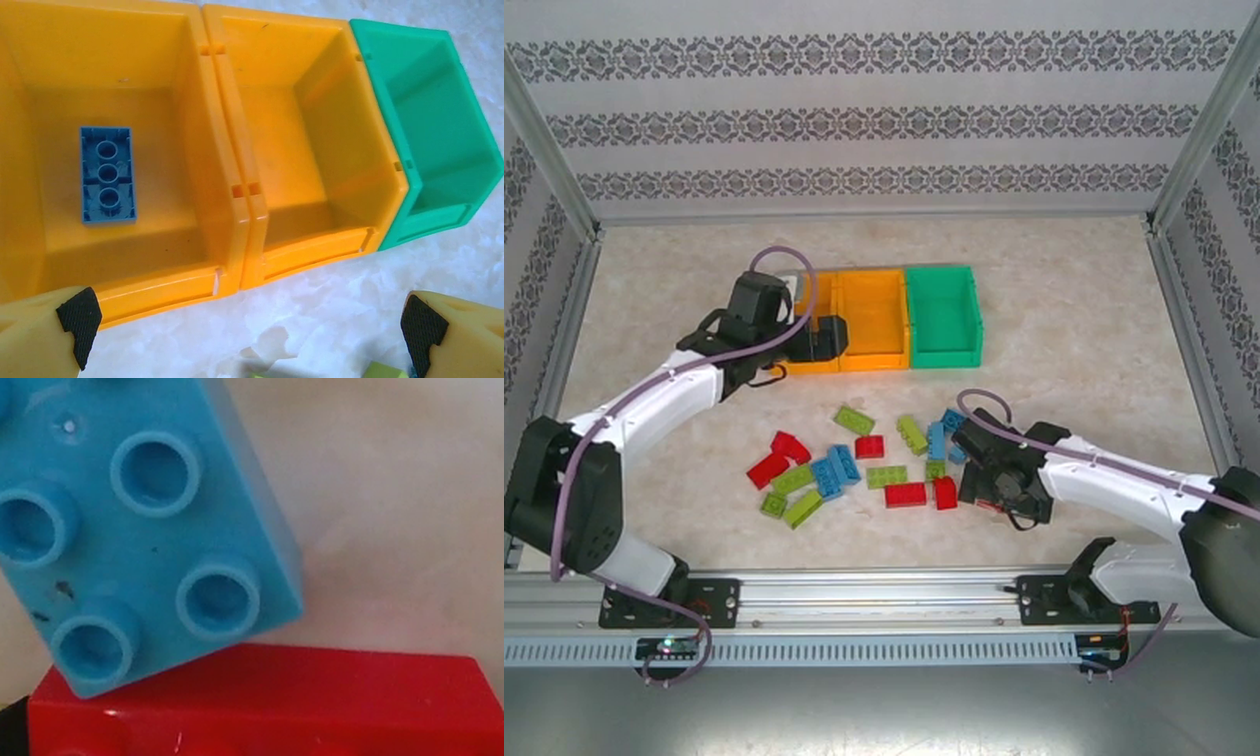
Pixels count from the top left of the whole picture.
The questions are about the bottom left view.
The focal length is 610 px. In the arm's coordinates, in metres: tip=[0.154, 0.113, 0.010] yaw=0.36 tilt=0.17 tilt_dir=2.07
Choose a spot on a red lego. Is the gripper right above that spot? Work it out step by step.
Red lego: pixel (273, 723)
Spot straight below the gripper: (291, 734)
Gap right in the image ≈ -0.002 m
Gap up in the image ≈ 0.011 m
Image right, in the arm's axes = (cos(yaw), sin(yaw)) = (cos(0.36), sin(0.36)) = (0.936, 0.352)
Image up, in the arm's axes = (-sin(yaw), cos(yaw)) = (-0.352, 0.936)
Move = gap right * image right + gap up * image up = -0.002 * (0.936, 0.352) + 0.011 * (-0.352, 0.936) = (-0.006, 0.010) m
Goal = tip + move = (0.154, 0.113) + (-0.006, 0.010) = (0.148, 0.123) m
Length of the move = sqrt((-0.006)^2 + 0.010^2) = 0.012 m
Lined up (within 0.02 m)? 0.012 < 0.02, so yes
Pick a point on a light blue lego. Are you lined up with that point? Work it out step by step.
Light blue lego: pixel (57, 408)
Spot straight below the gripper: (291, 734)
Gap right in the image ≈ -0.026 m
Gap up in the image ≈ 0.051 m
Image right, in the arm's axes = (cos(yaw), sin(yaw)) = (cos(0.36), sin(0.36)) = (0.936, 0.352)
Image up, in the arm's axes = (-sin(yaw), cos(yaw)) = (-0.352, 0.936)
Move = gap right * image right + gap up * image up = -0.026 * (0.936, 0.352) + 0.051 * (-0.352, 0.936) = (-0.042, 0.039) m
Goal = tip + move = (0.154, 0.113) + (-0.042, 0.039) = (0.112, 0.152) m
Length of the move = sqrt((-0.042)^2 + 0.039^2) = 0.057 m
Lined up (within 0.02 m)? 0.057 >= 0.02, so no
